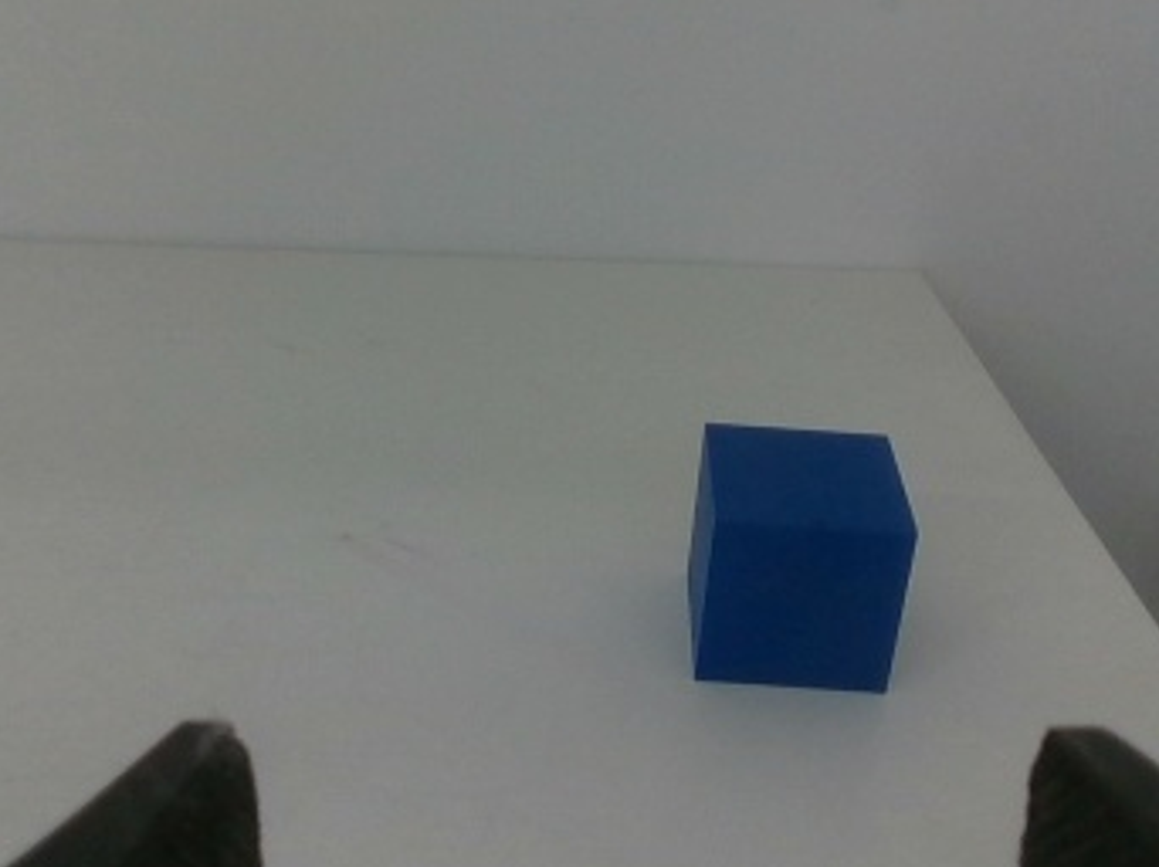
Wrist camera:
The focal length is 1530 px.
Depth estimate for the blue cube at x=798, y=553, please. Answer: The camera sees the blue cube at x=798, y=553 at a depth of 36.9 centimeters.
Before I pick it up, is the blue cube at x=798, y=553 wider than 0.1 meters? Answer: No
